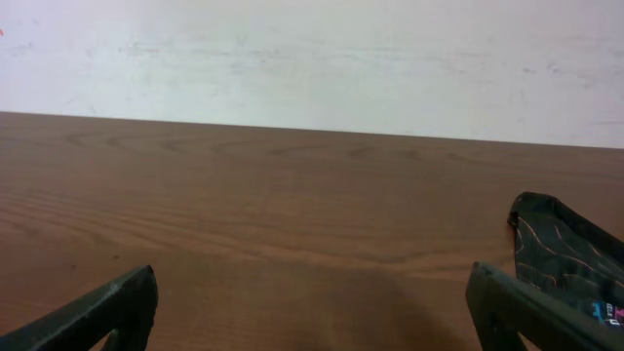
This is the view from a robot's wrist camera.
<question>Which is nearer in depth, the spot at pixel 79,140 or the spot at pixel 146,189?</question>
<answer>The spot at pixel 146,189</answer>
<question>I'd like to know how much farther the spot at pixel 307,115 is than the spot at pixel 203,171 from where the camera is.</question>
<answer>11.8 centimeters</answer>
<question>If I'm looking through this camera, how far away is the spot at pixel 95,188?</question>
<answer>43.6 centimeters</answer>
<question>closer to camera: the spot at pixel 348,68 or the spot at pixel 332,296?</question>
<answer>The spot at pixel 332,296</answer>
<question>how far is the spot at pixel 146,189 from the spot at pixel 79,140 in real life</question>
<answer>24.4 centimeters</answer>
